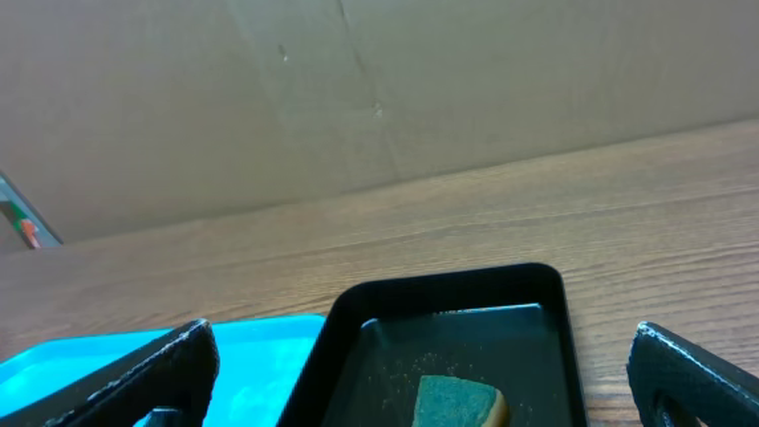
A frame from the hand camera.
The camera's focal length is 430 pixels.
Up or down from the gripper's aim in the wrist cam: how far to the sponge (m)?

0.156 down

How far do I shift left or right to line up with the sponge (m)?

0.022 right

